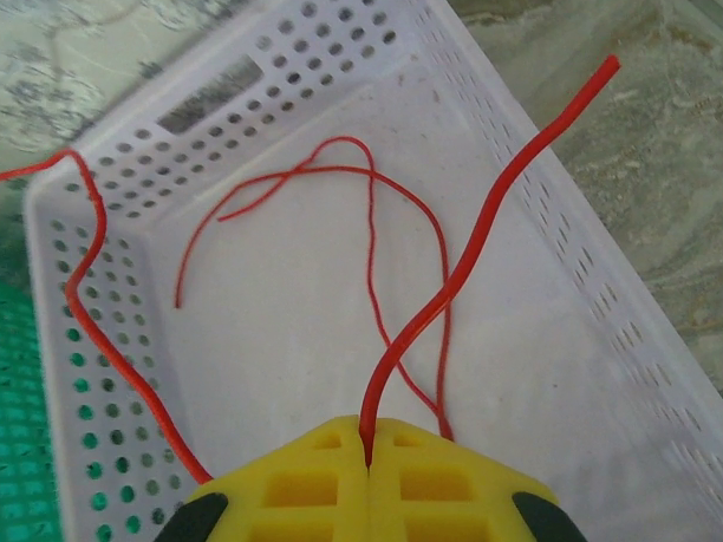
The difference in camera distance, the point at 12,379 minus the white basket at 629,352, is 9.0cm.
Along the camera's viewing axis, the point at 171,283 is 31.7cm out.
From the viewpoint of this photo, the point at 631,7 is 24.2cm away.
